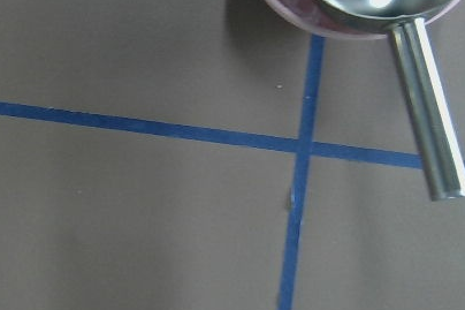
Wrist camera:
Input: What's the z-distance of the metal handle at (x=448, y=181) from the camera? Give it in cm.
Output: The depth is 26 cm.
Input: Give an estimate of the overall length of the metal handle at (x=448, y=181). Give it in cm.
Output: Looks like 9 cm.
